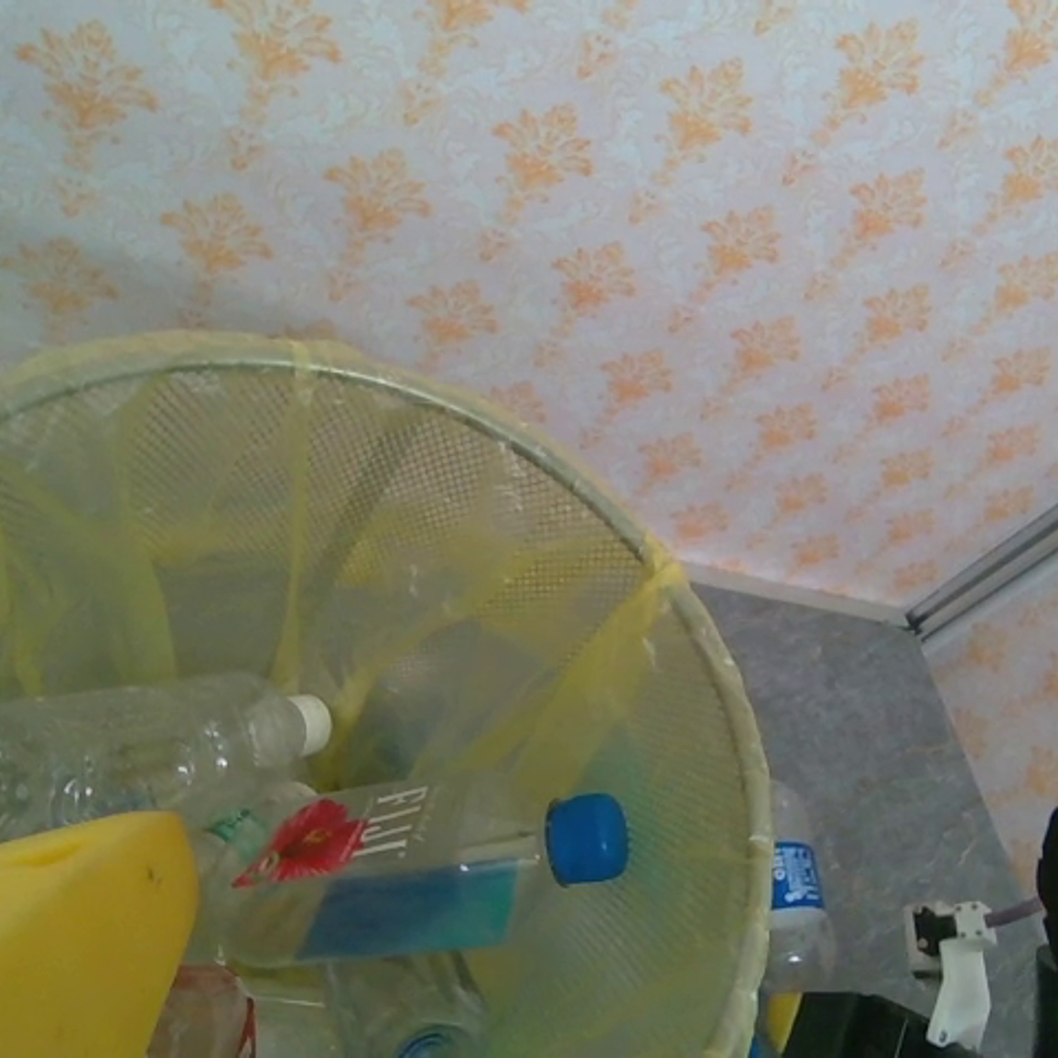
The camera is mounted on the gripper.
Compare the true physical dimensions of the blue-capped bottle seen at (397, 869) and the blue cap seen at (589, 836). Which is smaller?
The blue cap.
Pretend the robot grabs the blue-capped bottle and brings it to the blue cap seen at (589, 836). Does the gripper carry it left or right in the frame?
Right.
